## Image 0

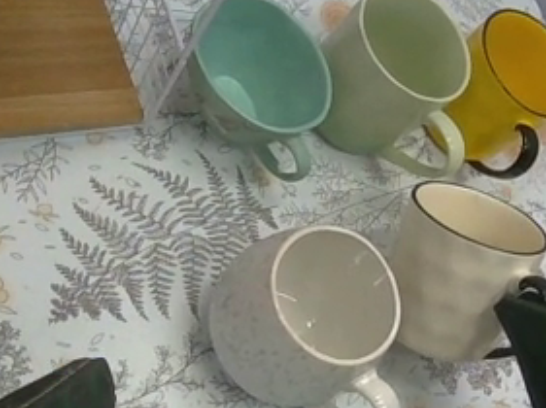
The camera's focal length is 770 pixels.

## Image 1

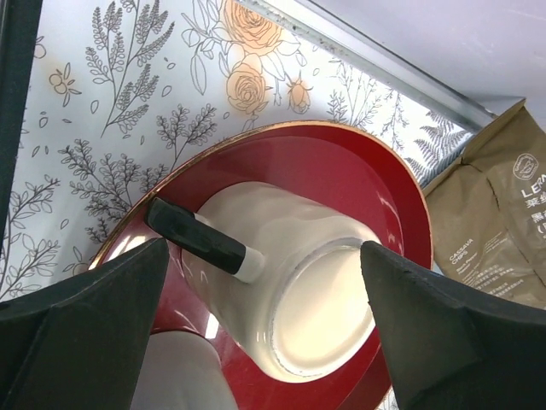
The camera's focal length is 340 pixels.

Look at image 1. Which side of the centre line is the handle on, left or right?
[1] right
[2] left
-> [2] left
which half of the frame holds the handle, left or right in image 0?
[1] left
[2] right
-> [2] right
